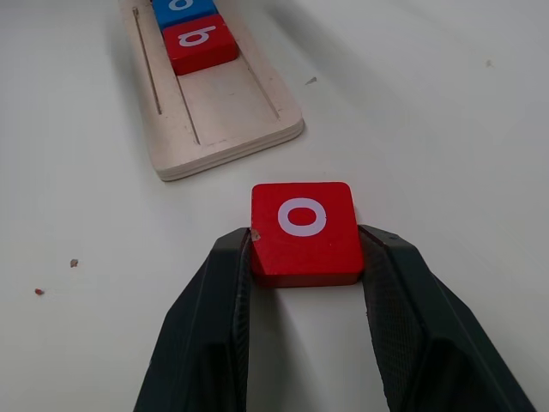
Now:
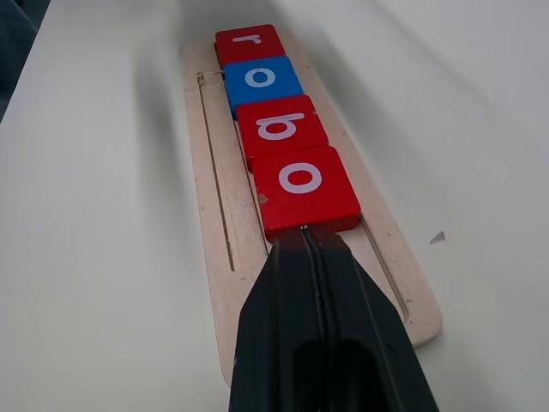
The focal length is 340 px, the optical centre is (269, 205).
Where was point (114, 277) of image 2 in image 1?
[128, 188]
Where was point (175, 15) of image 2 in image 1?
out of view
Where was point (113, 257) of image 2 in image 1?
[124, 173]
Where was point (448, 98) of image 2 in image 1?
[386, 13]
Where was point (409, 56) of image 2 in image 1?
out of view
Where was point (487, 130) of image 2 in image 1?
[421, 33]
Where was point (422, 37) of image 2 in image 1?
out of view
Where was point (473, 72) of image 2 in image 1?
out of view
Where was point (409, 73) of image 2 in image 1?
out of view
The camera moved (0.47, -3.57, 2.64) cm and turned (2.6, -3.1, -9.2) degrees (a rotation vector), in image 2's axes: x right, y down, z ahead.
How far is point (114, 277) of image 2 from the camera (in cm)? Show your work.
In image 1: (128, 188)
Lens distortion: small
Corrected for the turn = (128, 188) rotated by (-2.6, 3.1, 9.2) degrees = (153, 183)
Parallax in y = 183 - 277 = -94 px
Pixels from centre = 183 - 205 = -22 px
Depth = (focal length * move down - pixels from centre * move ahead) / parallax = (340 * (-3.57) - (-22) * 2.64) / (-94) = (-1213.8 - (-58.08)) / (-94) = -1155.72 / (-94) = 12.3 cm
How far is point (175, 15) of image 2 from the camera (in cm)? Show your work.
In image 1: out of view, so can't triangulate
Estimated depth ≈ 22.3 cm
